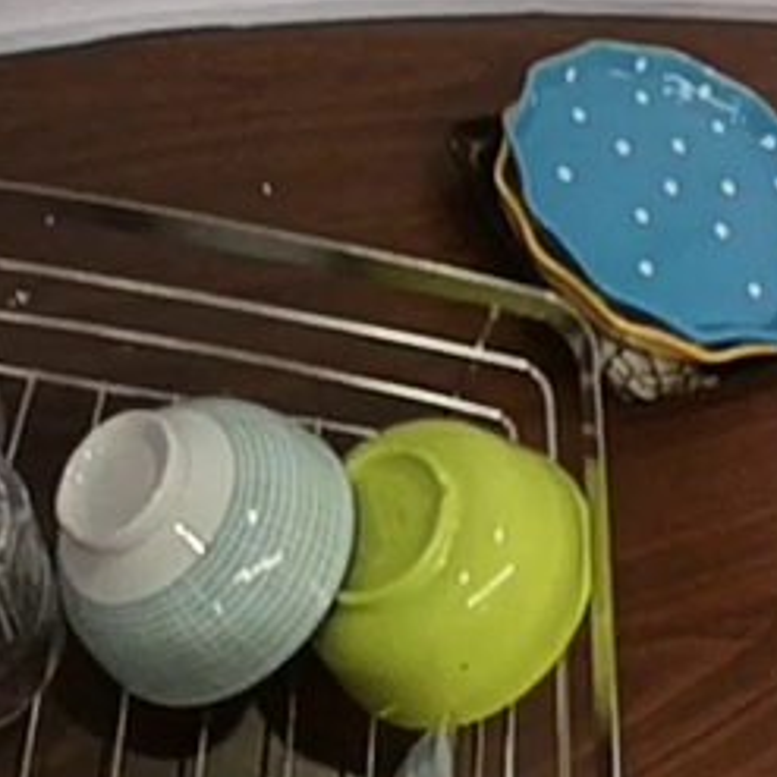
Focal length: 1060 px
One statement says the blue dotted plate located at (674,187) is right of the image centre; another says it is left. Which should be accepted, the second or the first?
the first
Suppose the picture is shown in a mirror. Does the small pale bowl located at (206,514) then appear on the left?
no
